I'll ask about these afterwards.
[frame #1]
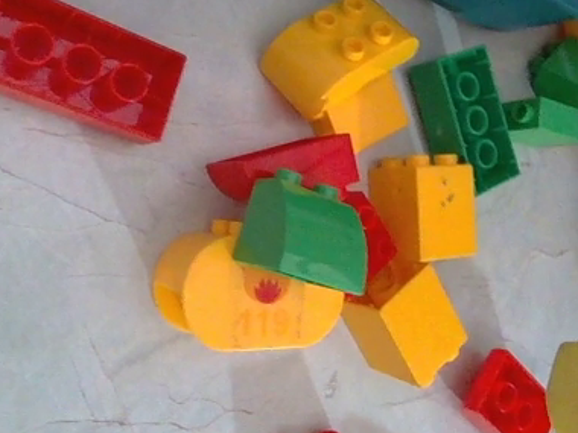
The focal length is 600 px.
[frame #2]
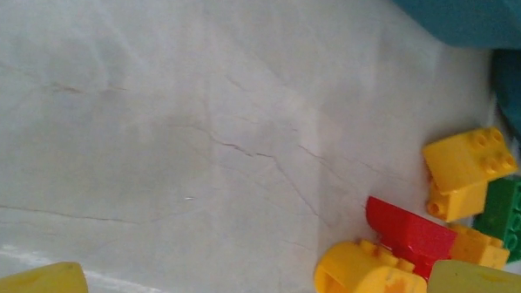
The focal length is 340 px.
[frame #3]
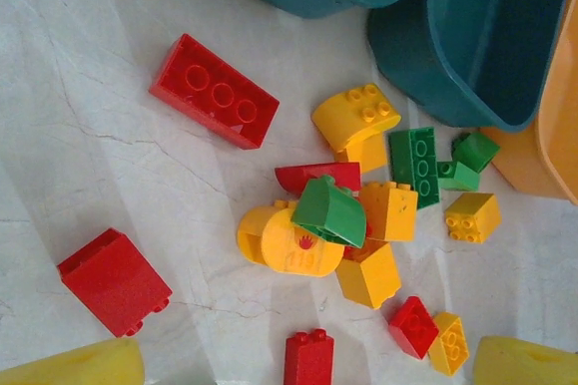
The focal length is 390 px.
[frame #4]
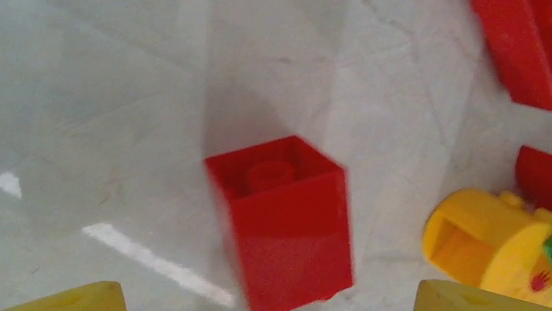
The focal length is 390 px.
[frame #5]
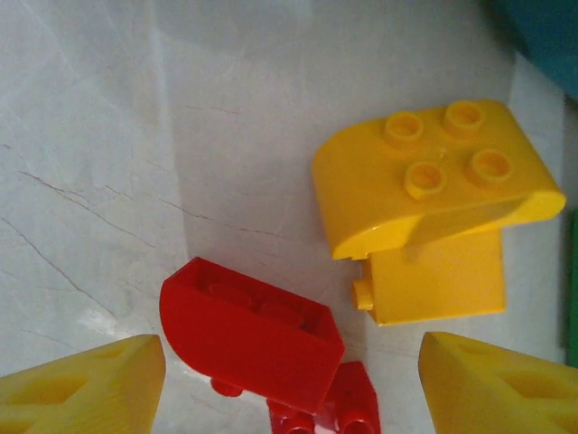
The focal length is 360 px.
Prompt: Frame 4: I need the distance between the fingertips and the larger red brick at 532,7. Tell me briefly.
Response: Close to 11.4cm.

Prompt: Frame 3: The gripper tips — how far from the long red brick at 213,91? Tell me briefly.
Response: roughly 15.9cm

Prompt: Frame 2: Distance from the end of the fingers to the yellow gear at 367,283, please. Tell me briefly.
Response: Around 10.6cm, I'd say.

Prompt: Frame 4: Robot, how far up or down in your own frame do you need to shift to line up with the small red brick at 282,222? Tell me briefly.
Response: Just 1.4cm up.

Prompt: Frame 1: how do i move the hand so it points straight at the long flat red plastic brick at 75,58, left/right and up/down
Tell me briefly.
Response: Move the gripper 5.8cm left and 1.5cm up.

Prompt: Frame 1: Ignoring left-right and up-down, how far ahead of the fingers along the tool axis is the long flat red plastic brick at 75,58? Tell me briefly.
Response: Roughly 11.7cm ahead of the tips.

